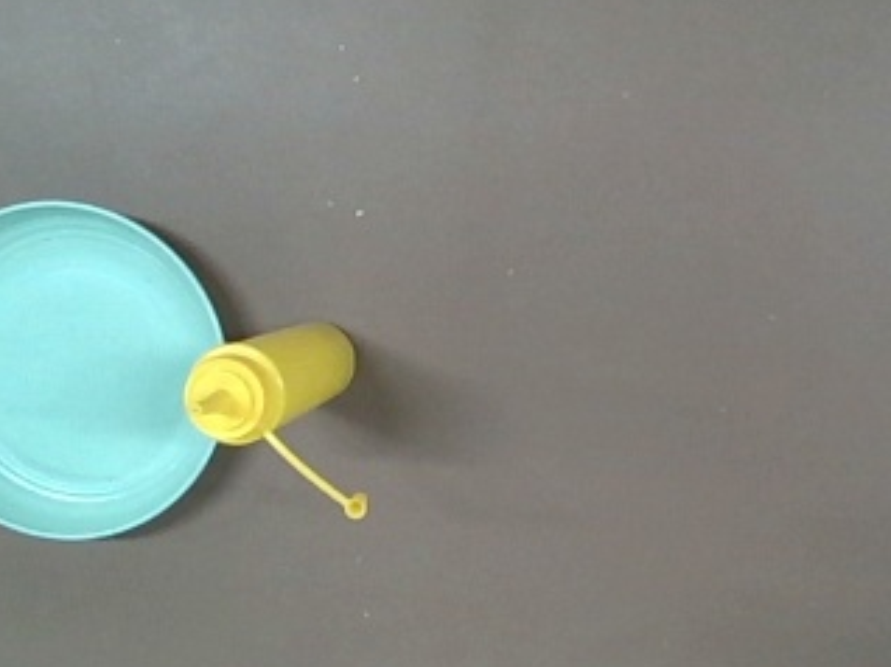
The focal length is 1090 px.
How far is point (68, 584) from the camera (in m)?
0.665
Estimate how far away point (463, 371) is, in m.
0.639
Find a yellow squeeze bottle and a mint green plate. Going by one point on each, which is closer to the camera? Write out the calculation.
Yellow squeeze bottle: at (250, 385), depth ≈ 49.2 cm
Mint green plate: at (57, 323), depth ≈ 64.2 cm
Compare the depths: 49.2 < 64.2
Closer to the camera: yellow squeeze bottle
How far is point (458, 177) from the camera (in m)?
0.628
